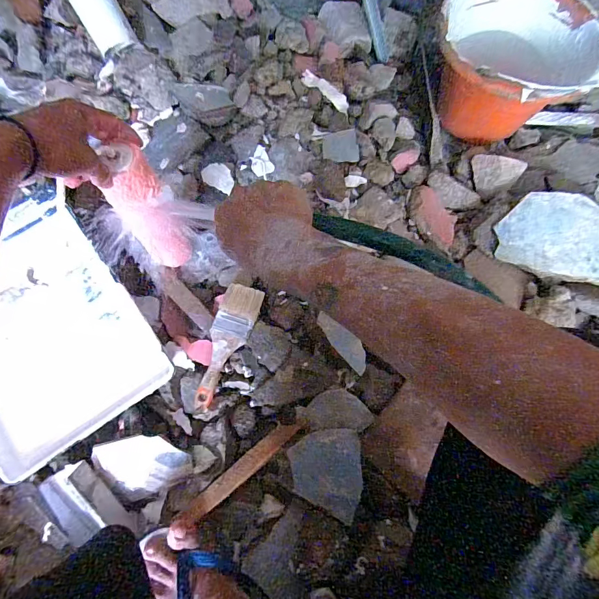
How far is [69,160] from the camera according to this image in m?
0.357

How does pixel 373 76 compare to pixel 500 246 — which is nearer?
pixel 500 246

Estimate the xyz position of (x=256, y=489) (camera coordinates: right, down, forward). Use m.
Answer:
(-0.061, 0.273, 0.530)

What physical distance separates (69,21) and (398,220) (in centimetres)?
77.8

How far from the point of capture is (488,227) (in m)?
0.621

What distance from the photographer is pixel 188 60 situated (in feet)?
2.385

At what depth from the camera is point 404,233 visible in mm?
655

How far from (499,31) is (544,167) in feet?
0.868

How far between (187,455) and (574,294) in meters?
0.665

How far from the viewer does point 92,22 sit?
2.266 feet

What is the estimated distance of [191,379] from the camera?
58.9 centimetres

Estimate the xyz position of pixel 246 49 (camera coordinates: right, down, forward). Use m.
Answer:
(-0.104, -0.490, 0.723)

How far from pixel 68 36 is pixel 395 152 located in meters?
0.709

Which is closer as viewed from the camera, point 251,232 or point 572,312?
point 251,232

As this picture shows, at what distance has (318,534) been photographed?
19.77 inches

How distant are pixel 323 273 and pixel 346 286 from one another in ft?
0.063

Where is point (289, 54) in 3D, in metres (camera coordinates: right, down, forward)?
(-0.020, -0.479, 0.722)

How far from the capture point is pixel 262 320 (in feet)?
1.903

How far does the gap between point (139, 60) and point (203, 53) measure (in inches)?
5.16

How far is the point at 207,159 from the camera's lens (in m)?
0.674

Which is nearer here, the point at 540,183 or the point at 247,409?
the point at 247,409

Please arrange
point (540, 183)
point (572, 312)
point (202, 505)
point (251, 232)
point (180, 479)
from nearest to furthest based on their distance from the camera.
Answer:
point (251, 232) < point (202, 505) < point (180, 479) < point (572, 312) < point (540, 183)

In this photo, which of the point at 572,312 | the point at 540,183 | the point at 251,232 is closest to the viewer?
the point at 251,232
